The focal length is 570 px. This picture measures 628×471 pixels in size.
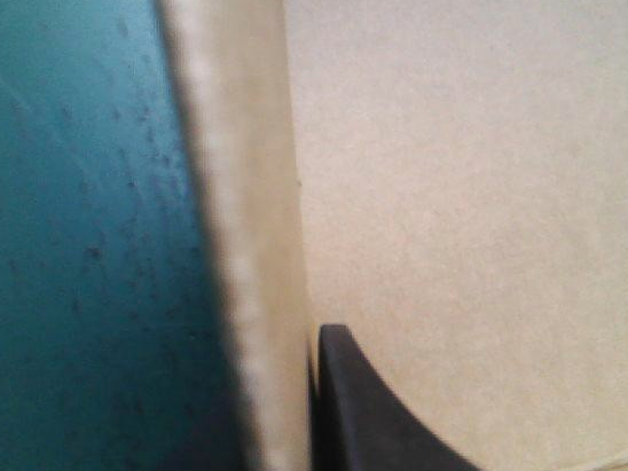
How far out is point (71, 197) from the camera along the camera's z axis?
20.5 cm

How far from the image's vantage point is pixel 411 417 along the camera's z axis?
0.083m

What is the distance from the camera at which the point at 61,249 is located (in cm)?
20.4

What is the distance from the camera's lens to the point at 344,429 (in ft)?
0.263

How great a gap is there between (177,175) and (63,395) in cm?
8.8

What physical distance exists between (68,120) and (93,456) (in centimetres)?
12.2

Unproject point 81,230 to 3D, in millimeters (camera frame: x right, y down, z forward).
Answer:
(-84, -2, 204)

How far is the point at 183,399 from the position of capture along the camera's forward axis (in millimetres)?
209

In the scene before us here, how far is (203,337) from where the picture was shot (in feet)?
0.691

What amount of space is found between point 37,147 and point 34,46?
0.037 meters

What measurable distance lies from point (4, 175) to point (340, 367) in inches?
6.39

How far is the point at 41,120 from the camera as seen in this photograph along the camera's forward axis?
20.4cm

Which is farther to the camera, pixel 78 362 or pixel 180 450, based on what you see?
pixel 78 362

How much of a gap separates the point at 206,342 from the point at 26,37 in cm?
13.0

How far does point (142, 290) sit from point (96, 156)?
0.052 m

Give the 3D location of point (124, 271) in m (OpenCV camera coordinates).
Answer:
(-0.069, 0.013, 0.206)

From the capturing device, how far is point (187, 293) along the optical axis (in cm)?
21.0

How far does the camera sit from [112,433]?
20.5cm

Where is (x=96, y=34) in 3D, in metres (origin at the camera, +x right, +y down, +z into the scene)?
(-0.080, -0.074, 0.206)

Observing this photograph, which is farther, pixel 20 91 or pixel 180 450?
pixel 20 91
